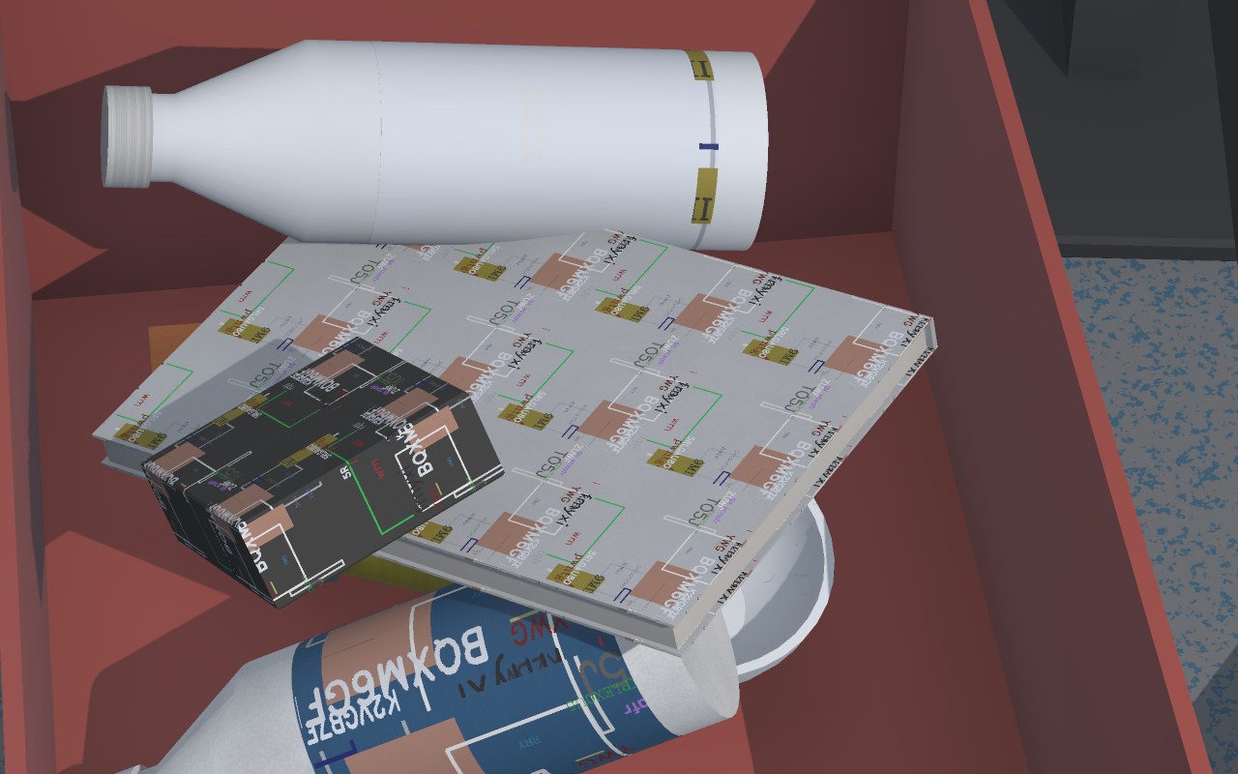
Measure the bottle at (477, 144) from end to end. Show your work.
True size ≈ 19.6 cm
Opposite edges: (100, 135), (767, 152)
Apparent size = √((767 - 100)² + (152 - 135)²) = 667 px
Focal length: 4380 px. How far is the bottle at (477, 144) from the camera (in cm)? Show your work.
Depth = focal length · true size / apparent size = 4380 · 19.6 / 667 = 128.7 cm
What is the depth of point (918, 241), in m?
1.433
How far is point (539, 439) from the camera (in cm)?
123.6
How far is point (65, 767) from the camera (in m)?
1.313
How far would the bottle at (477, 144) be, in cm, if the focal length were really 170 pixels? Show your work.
Depth = focal length · true size / apparent size = 170 · 19.6 / 667 = 5.0 cm
